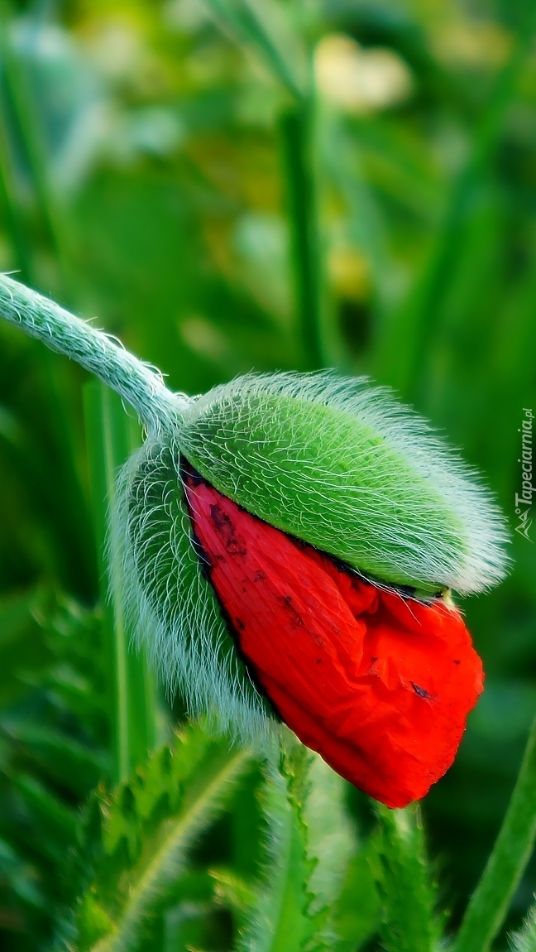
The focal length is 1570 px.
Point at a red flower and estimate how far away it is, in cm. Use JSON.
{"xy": [342, 651], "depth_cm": 10.5}
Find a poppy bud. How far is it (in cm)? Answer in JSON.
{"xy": [315, 572], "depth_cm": 10.8}
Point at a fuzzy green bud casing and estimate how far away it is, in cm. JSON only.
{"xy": [348, 479], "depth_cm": 11.1}
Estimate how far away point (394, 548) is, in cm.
11.0
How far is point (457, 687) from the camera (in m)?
0.105
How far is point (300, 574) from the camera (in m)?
0.108
